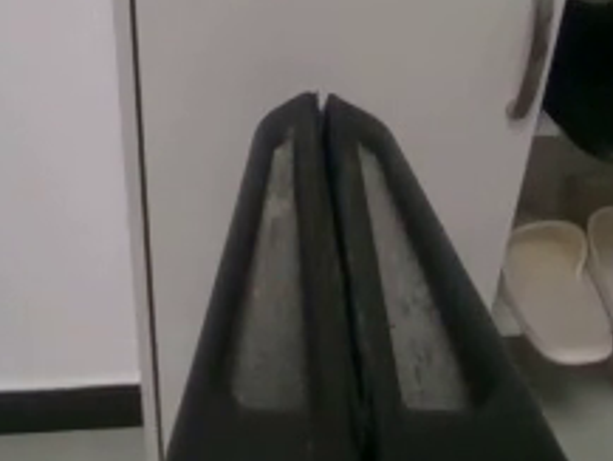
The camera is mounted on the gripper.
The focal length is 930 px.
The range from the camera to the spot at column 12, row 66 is 27.6 inches.
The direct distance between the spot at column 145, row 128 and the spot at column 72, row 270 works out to 16.3 inches.
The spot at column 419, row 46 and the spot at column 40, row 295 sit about 20.4 inches from each other.
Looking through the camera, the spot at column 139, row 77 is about 17.2 inches away.
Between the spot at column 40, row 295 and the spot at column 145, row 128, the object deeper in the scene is the spot at column 40, row 295.
